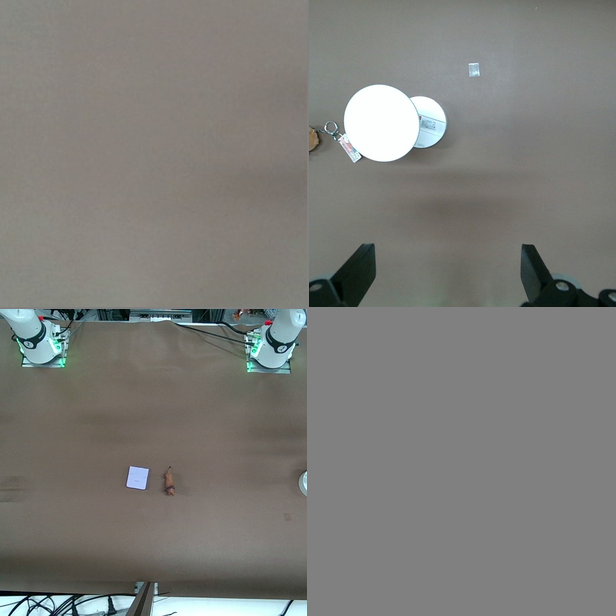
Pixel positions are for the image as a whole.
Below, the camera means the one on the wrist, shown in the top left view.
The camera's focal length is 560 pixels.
Checking point (306, 51) against point (6, 292), the farther from the camera turns out to be point (6, 292).
Between point (96, 130) and point (138, 235), the distance is 12.7 centimetres.
Point (201, 122) sits 56.4 centimetres from the camera.
From point (306, 51) to point (5, 125) it is 30.6 centimetres.
